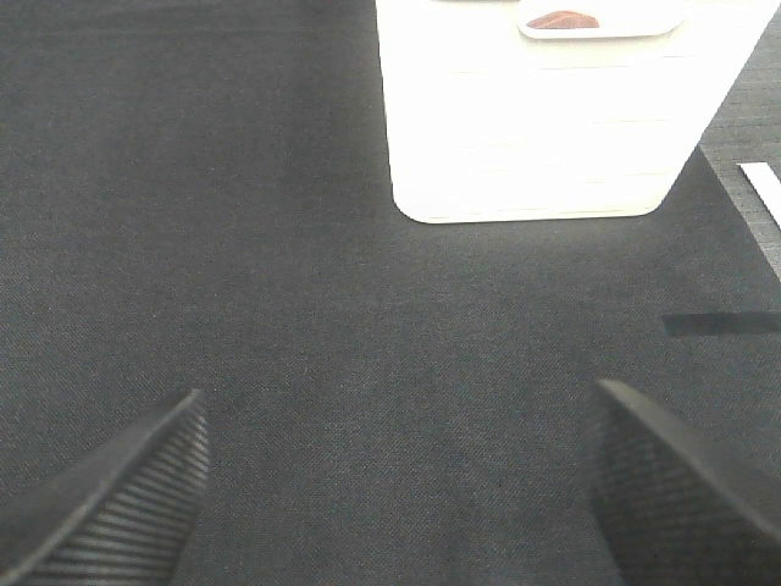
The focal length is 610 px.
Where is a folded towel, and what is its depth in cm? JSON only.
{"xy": [560, 18], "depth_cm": 33.4}
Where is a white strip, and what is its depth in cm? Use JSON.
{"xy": [768, 187], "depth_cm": 52.3}
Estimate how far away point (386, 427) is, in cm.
37.9
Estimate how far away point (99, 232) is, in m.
0.474
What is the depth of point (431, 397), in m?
0.393
